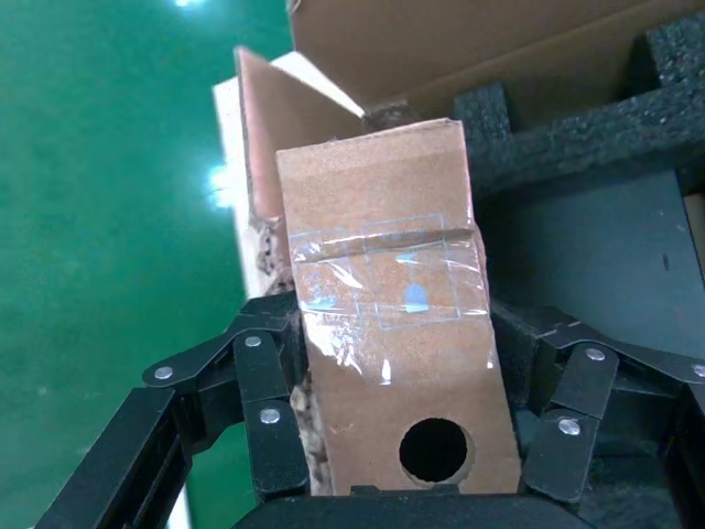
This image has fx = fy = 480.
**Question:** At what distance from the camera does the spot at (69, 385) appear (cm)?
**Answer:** 51.5 cm

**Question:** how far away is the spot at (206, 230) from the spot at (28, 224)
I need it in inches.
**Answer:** 9.5 in

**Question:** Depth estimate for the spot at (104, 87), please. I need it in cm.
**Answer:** 52.6 cm

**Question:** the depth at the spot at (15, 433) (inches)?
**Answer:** 19.7 in

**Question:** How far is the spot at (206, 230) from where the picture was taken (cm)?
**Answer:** 48.3 cm

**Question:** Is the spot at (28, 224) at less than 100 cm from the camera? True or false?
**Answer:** true

